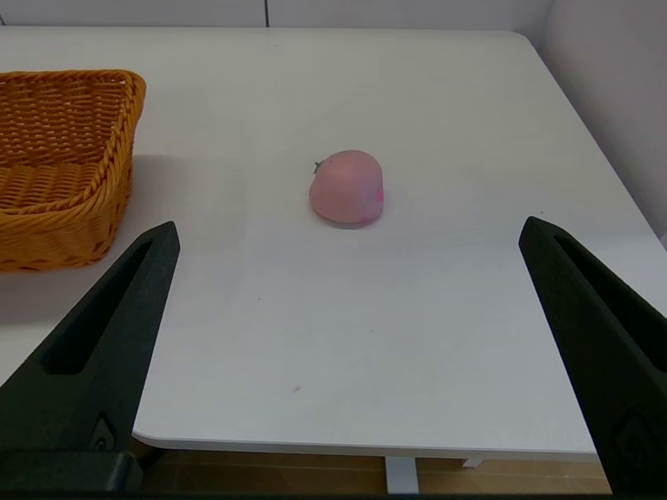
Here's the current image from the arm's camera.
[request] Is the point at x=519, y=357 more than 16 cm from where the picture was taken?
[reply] Yes
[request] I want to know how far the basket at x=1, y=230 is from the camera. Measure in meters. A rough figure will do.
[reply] Estimated at 0.27 m.
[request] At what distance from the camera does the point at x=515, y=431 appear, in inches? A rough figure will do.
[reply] It's about 10 in away.
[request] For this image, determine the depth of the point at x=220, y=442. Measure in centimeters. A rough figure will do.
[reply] The camera is 25 cm from the point at x=220, y=442.
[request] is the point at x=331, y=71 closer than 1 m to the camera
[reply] Yes
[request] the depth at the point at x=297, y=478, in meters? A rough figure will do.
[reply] 0.80 m.
